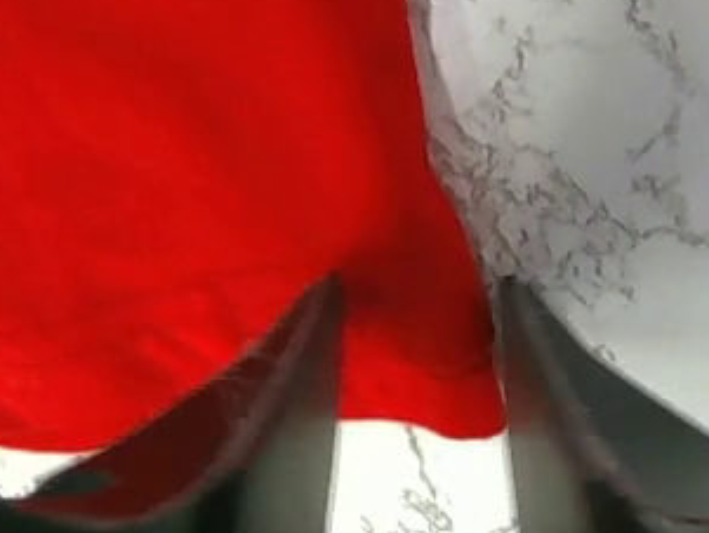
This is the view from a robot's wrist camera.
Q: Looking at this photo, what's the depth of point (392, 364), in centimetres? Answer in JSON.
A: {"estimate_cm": 16.0}
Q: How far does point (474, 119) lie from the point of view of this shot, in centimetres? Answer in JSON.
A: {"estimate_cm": 13.7}
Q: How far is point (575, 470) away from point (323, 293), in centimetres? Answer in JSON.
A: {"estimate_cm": 6.6}
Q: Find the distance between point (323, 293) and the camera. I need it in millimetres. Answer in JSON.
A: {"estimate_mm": 139}
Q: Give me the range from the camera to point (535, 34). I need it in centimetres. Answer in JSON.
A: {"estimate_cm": 12.8}
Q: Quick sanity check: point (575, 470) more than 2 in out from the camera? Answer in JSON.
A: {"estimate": true}
